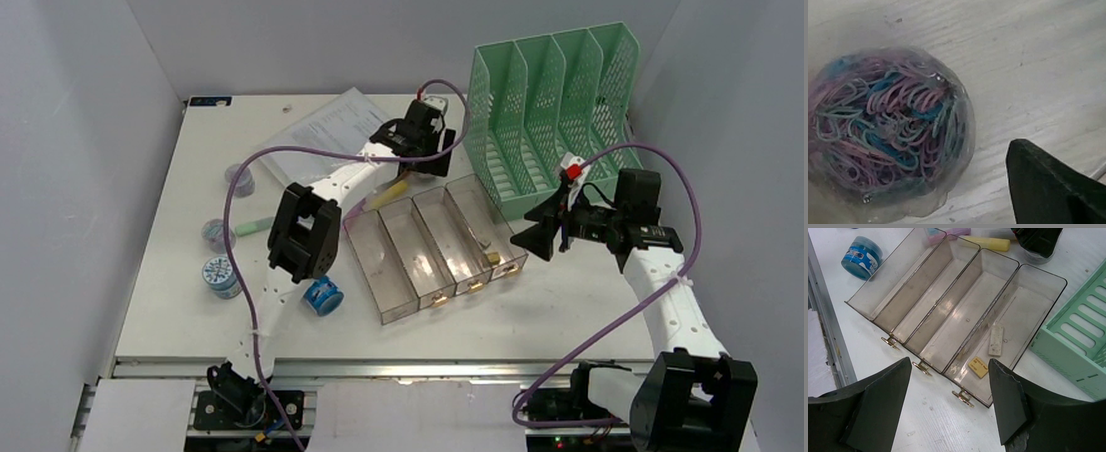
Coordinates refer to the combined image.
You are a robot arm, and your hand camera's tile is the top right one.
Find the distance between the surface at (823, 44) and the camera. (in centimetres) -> 17.3 cm or so.
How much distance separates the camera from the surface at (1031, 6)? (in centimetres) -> Approximately 18.6 cm.
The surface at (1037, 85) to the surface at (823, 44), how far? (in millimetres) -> Straight line: 92 mm.
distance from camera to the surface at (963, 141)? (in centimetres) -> Looks like 14.5 cm.
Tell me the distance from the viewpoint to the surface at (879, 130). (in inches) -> It's roughly 5.4 in from the lens.
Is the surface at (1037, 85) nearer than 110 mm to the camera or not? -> No.
